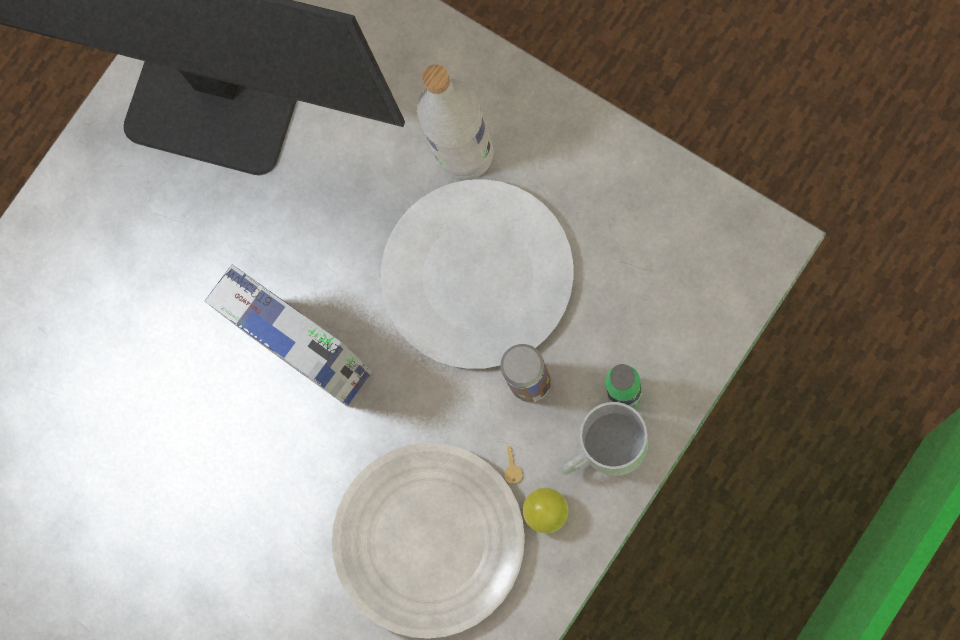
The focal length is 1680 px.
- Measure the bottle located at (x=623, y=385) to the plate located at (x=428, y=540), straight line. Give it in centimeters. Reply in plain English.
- roughly 33cm
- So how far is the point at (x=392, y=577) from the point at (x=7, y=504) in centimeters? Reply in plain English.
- The distance is about 52cm.
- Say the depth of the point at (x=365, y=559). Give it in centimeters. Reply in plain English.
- It's 213cm away.
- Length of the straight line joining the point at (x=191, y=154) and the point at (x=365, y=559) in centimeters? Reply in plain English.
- About 59cm.
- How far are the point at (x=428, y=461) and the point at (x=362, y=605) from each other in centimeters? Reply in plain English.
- Roughly 20cm.
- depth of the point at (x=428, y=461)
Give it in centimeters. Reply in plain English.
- Its depth is about 214cm.
